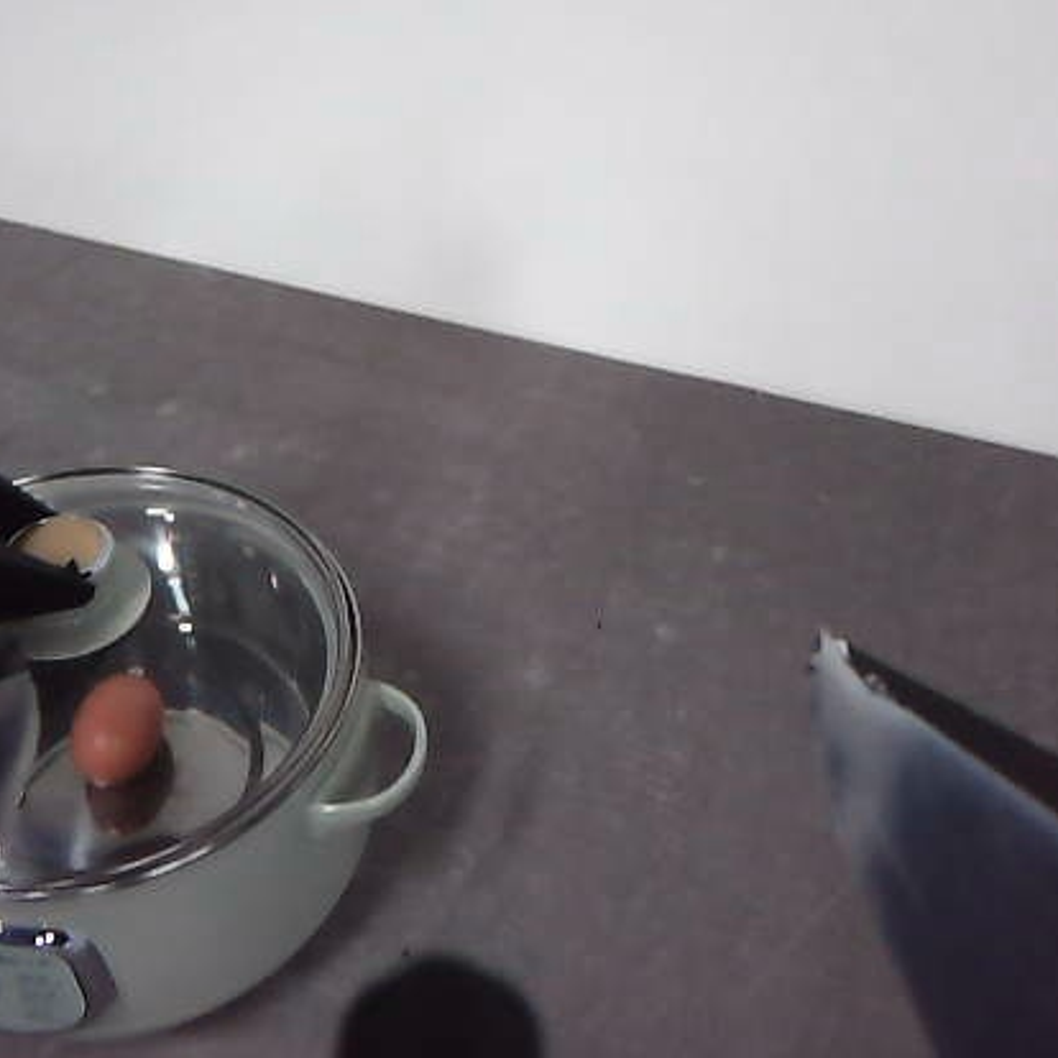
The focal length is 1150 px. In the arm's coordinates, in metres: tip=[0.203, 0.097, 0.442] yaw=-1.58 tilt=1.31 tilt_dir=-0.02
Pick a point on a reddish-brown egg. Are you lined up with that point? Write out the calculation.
Reddish-brown egg: at (116, 727)
Spot straight below the gripper: below the image
Error right in the image ~ -0.123 m
Error up in the image ~ 0.265 m
Image right, in the arm's axes = (cos(yaw), sin(yaw)) = (cos(-1.58), sin(-1.58)) = (-0.009, -1.000)
Image up, in the arm's axes = (-sin(yaw), cos(yaw)) = (1.000, -0.009)
Move = error right * image right + error up * image up = -0.123 * (-0.009, -1.000) + 0.265 * (1.000, -0.009) = (0.266, 0.121) m
New position = tip + move = (0.203, 0.097) + (0.266, 0.121) = (0.469, 0.218) m
Length of the move = sqrt(0.266**2 + 0.121**2) = 0.292 m
Lined up (within 0.02 m)? 0.292 >= 0.02, so no
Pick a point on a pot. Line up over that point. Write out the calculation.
Pot: at (226, 908)
Spot straight below the gripper: below the image
Error right in the image ~ -0.059 m
Error up in the image ~ 0.170 m
Image right, in the arm's axes = (cos(yaw), sin(yaw)) = (cos(-1.58), sin(-1.58)) = (-0.009, -1.000)
Image up, in the arm's axes = (-sin(yaw), cos(yaw)) = (1.000, -0.009)
Move = error right * image right + error up * image up = -0.059 * (-0.009, -1.000) + 0.170 * (1.000, -0.009) = (0.171, 0.057) m
New position = tip + move = (0.203, 0.097) + (0.171, 0.057) = (0.374, 0.154) m
Length of the move = sqrt(0.171**2 + 0.057**2) = 0.180 m
Lined up before the move (within 0.02 m)? 0.180 >= 0.02, so no
